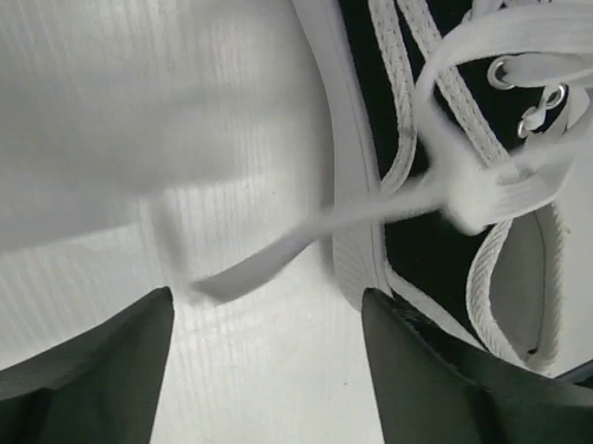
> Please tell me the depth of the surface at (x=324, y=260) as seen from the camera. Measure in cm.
22.1 centimetres
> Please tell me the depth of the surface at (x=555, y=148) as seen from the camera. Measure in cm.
14.5 centimetres
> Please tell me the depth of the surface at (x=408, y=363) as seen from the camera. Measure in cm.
9.4 centimetres
